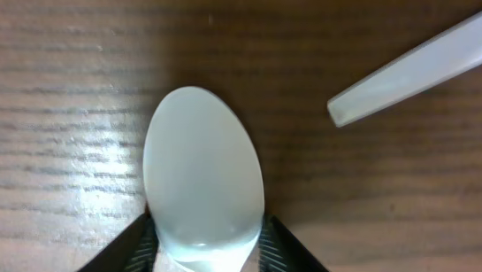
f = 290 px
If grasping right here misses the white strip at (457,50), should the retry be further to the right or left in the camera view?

Right

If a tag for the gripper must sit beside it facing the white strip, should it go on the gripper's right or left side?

Right

